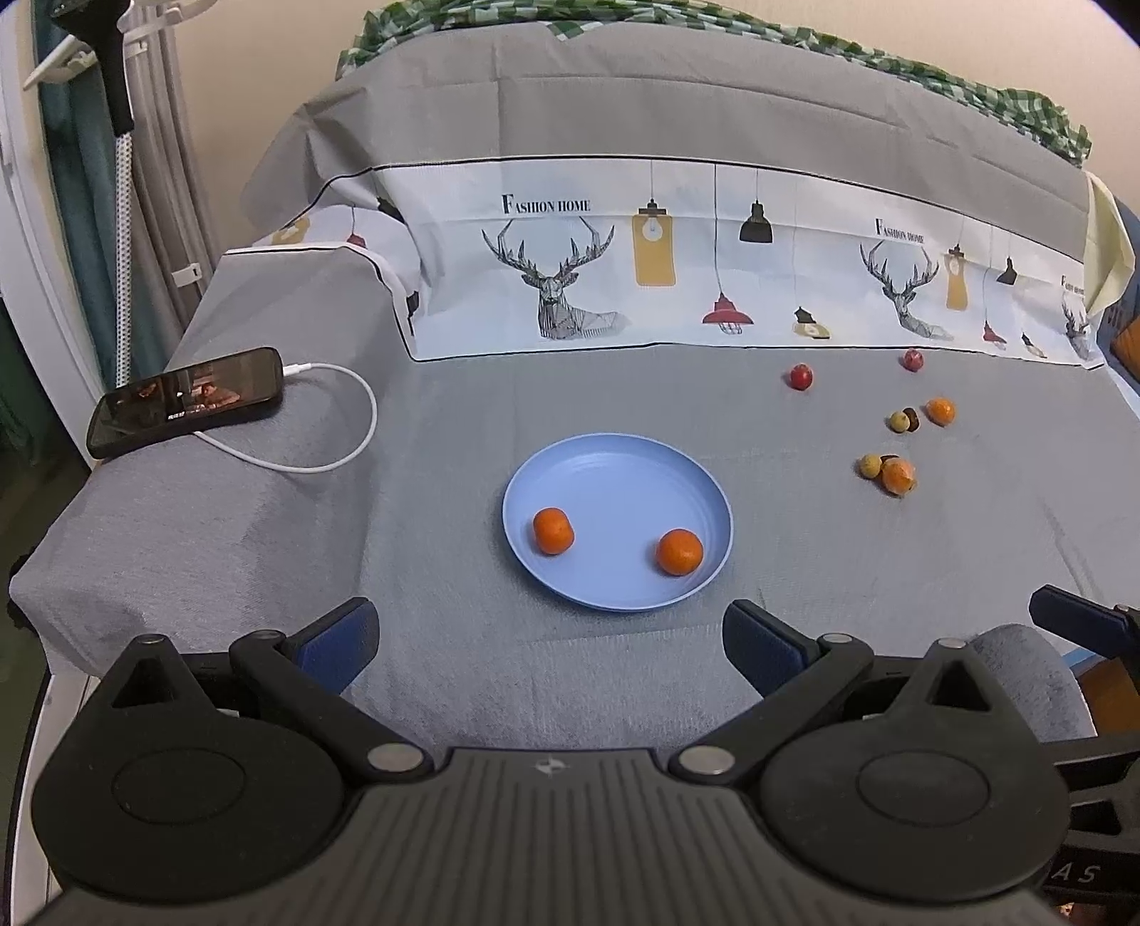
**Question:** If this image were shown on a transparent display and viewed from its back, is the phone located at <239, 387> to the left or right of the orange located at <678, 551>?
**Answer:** right

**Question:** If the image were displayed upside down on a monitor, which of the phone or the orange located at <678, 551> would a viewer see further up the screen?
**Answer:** the orange

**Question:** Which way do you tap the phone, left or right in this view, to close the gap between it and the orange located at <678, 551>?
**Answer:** right

